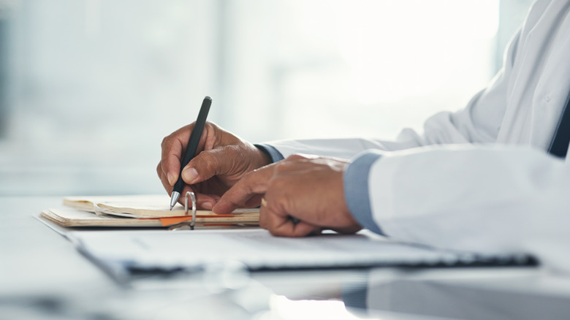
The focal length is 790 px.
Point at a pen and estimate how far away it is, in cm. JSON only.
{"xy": [191, 147], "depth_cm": 86.8}
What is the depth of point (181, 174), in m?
0.830
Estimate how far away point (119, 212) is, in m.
0.712
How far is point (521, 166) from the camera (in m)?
0.530
